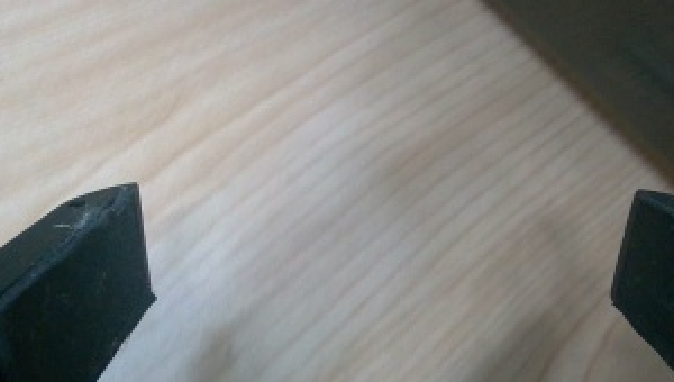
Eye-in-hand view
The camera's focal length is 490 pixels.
camera to the container located at (648, 43) distance pls
Give it in m. Tell me briefly.

Depth: 0.166 m.

I want to know how far the spot at (443, 126) is from the camera. Give it in m. Answer in a sentence.

It's 0.146 m away.

Check the photo: how much farther is the spot at (421, 108) than the spot at (565, 243), in m? Tell me briefly.

About 0.022 m further away.

How far back from the lens is the spot at (144, 108), in m? Tell me briefly.

Roughly 0.149 m.

